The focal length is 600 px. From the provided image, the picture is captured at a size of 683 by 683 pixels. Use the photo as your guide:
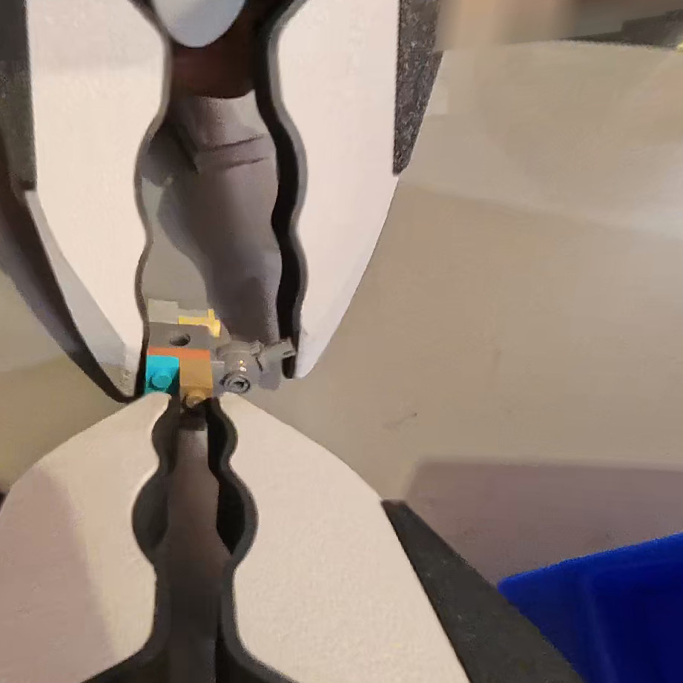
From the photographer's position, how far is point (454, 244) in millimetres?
254

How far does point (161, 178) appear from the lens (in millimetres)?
201

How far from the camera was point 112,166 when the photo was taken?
126mm

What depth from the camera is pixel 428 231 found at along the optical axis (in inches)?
9.86

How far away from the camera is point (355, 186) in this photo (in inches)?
5.88

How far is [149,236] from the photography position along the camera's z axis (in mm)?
134

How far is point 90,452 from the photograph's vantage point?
0.096m

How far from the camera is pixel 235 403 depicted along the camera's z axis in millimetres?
120

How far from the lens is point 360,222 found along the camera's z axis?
0.152 metres

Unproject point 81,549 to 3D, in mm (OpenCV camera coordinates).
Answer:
(-37, 29, 75)
